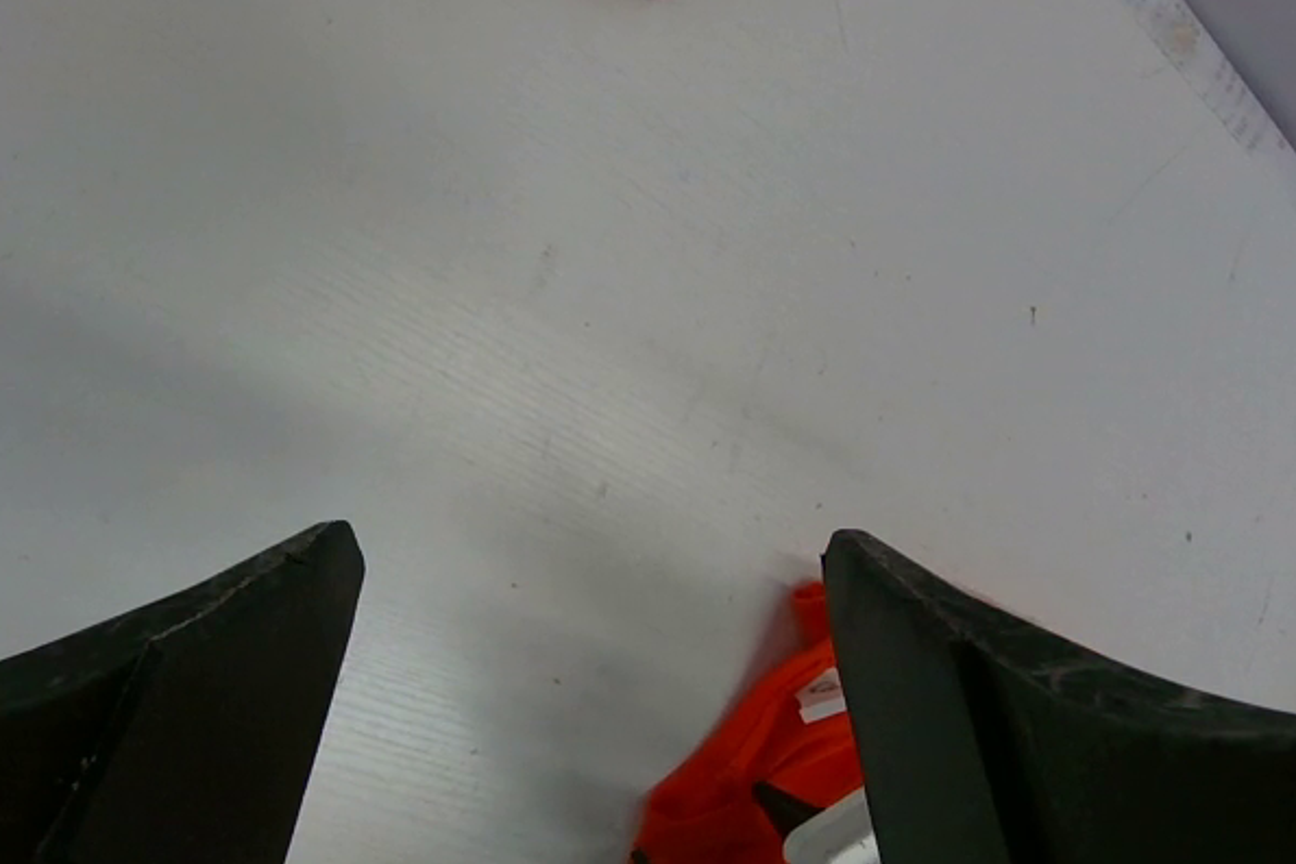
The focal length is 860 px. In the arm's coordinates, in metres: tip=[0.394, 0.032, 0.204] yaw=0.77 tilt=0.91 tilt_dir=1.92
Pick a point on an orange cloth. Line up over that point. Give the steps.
Orange cloth: at (708, 838)
Where the gripper would land: (372, 457)
Gap right in the image ≈ 0.144 m
Gap up in the image ≈ -0.182 m
Image right, in the arm's axes = (cos(yaw), sin(yaw)) = (cos(0.77), sin(0.77)) = (0.718, 0.696)
Image up, in the arm's axes = (-sin(yaw), cos(yaw)) = (-0.696, 0.718)
Move = gap right × image right + gap up × image up = 0.144 × (0.718, 0.696) + (-0.182) × (-0.696, 0.718) = (0.230, -0.030) m
Target = tip + move = (0.394, 0.032) + (0.230, -0.030) = (0.624, 0.002) m
Length of the move = √(0.230² + (-0.030)²) = 0.232 m
Lined up before the move (within 0.02 m)? 0.232 ≥ 0.02, so no
